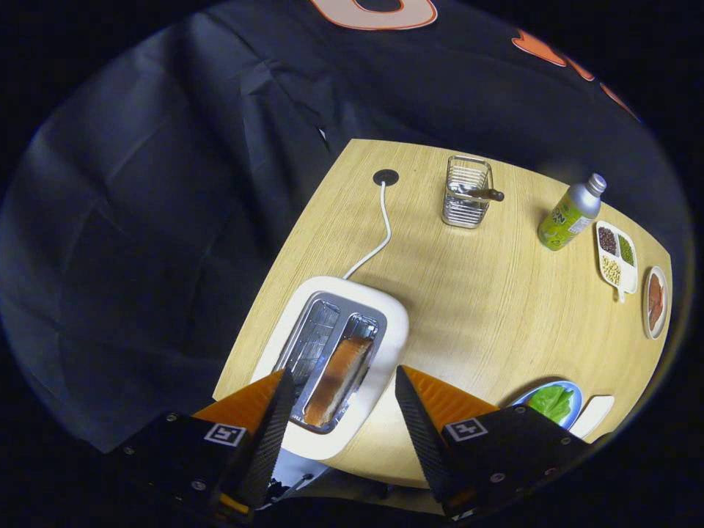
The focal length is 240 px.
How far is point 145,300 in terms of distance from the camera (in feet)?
1.330

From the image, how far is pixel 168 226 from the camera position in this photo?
0.457 metres

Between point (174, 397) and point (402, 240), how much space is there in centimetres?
75.8

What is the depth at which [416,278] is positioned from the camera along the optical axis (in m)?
0.382

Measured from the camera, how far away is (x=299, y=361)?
0.716ft

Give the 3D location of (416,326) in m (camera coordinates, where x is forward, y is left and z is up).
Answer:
(0.348, -0.099, -0.109)

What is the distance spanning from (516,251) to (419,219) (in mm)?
194

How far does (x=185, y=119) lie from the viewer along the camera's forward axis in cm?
38.8

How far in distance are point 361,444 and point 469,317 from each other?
291mm

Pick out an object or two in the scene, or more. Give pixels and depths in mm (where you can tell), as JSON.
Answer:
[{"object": "leafy greens", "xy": [552, 402]}, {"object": "white toaster", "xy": [336, 352]}, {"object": "green bottle", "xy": [569, 215]}, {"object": "counter", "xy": [475, 293], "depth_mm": 345}, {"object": "wire basket", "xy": [460, 188]}, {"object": "pale tray", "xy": [592, 414]}]

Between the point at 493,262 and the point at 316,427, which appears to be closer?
the point at 316,427

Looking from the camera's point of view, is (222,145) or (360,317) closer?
(360,317)

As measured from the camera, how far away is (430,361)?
318mm

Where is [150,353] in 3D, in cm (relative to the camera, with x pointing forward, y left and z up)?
(40.0, 50.0, -24.9)

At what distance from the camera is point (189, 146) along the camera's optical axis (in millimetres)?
447

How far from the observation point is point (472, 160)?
34.0 cm

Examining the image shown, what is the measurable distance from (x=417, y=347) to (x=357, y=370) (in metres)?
0.177

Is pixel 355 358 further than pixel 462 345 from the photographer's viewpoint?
No
